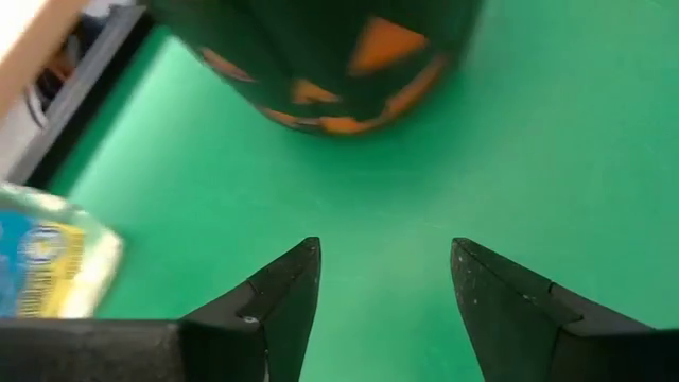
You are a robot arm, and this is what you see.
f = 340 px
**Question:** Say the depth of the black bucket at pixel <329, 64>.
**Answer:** 4.9 in

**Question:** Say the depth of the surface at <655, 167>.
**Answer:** 6.8 in

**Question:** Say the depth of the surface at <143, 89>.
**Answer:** 10.8 in

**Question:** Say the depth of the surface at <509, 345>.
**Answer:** 2.8 in

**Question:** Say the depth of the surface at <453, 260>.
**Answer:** 3.9 in

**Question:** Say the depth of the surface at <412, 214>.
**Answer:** 7.7 in

